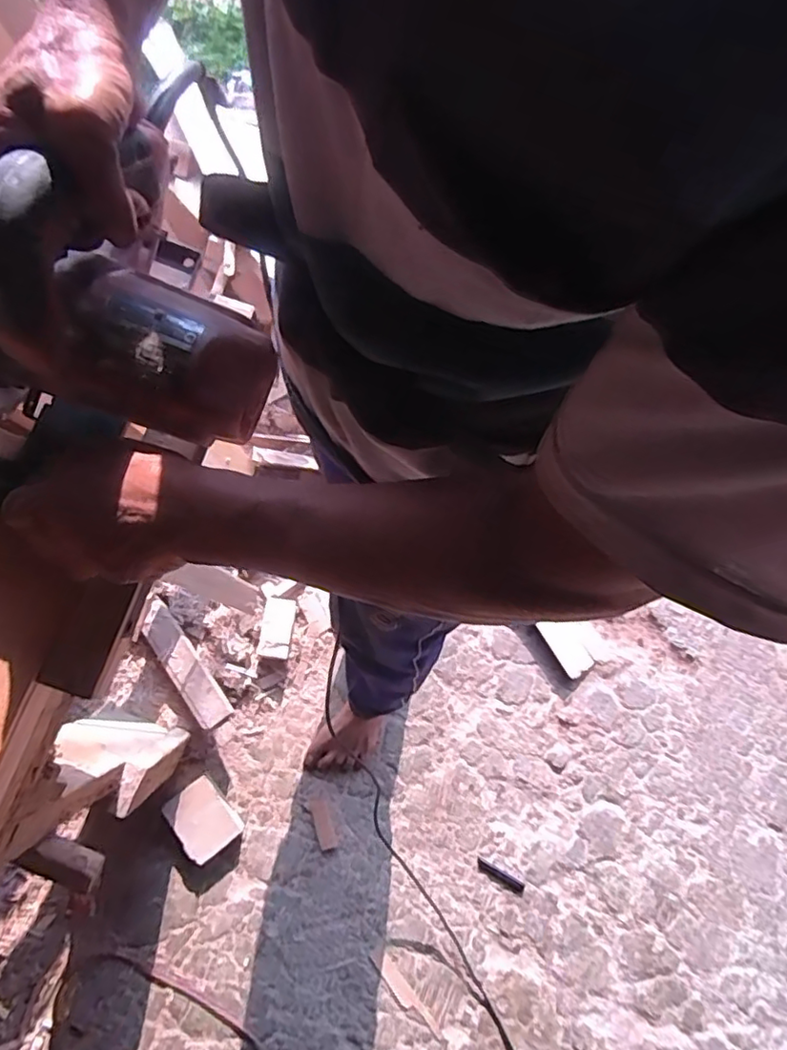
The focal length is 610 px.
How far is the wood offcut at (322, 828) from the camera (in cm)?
113.9
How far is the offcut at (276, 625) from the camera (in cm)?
117.0
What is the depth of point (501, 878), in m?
1.12
